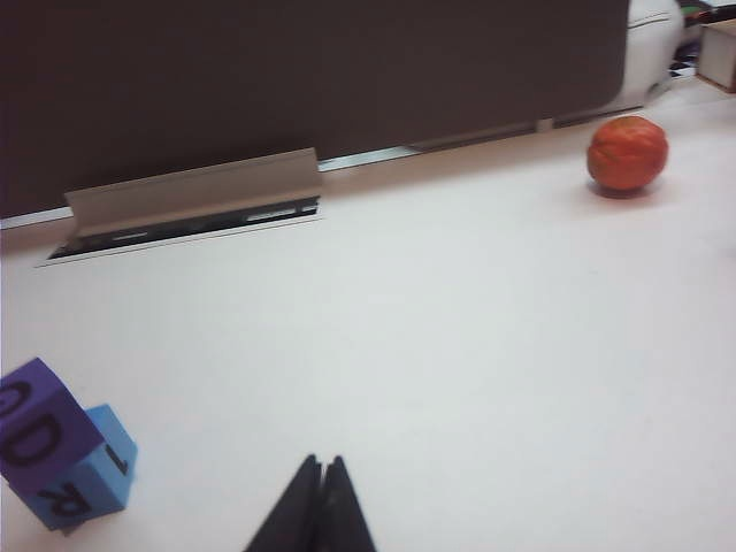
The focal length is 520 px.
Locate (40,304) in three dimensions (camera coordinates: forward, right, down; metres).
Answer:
(0.606, -0.385, 0.034)

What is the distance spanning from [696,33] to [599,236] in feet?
2.004

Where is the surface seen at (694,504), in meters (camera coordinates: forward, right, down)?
(0.280, 0.171, 0.123)

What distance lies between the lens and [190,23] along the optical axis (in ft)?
2.121

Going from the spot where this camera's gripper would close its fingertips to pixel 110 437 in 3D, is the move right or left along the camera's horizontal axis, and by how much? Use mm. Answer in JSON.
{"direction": "left", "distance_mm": 168}

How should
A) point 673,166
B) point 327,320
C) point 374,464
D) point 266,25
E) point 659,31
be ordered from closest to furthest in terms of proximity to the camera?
point 374,464 → point 327,320 → point 673,166 → point 266,25 → point 659,31

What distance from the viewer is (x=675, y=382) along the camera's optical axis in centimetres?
34.9

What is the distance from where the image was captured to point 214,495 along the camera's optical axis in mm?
343

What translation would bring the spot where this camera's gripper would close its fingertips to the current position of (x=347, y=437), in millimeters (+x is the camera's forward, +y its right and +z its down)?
(265, -9, 75)

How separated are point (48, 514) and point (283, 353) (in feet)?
0.635

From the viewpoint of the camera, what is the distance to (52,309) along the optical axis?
59.0 cm

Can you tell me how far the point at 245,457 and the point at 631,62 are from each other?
0.711 metres

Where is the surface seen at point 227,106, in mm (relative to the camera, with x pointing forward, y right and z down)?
(709, -199, -227)

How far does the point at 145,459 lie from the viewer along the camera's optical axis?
379 millimetres

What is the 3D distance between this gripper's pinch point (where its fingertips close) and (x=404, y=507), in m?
0.238

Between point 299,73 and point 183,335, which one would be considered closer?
point 183,335

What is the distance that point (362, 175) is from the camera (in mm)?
744

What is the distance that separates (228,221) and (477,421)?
0.468 m

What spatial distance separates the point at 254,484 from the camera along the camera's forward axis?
34.3cm

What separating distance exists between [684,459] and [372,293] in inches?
11.06

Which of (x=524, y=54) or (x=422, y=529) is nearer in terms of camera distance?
(x=422, y=529)

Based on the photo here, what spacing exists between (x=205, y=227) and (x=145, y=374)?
11.09 inches

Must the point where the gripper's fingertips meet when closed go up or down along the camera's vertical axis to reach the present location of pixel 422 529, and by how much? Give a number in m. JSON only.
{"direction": "down", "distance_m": 0.107}

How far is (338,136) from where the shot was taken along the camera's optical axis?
737 millimetres

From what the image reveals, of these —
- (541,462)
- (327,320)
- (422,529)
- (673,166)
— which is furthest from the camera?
(673,166)

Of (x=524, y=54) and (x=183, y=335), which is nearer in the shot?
(x=183, y=335)

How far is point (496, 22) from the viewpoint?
25.53 inches
